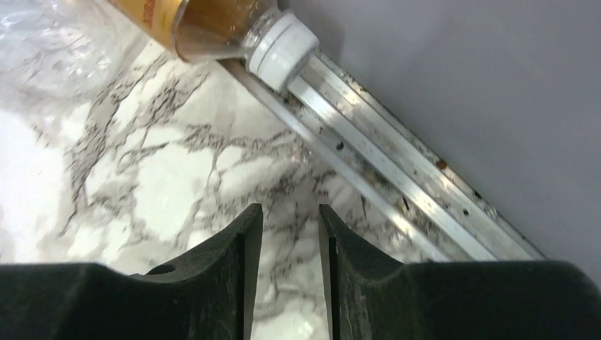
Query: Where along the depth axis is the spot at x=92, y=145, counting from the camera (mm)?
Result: 171 mm
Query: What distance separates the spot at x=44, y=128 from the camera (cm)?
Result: 17.2 cm
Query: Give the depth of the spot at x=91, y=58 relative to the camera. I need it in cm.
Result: 16.7 cm
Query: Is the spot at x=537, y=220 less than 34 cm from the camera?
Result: yes
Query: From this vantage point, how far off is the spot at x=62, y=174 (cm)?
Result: 17.3 cm
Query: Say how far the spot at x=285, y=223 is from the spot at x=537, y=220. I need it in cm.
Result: 13.9 cm
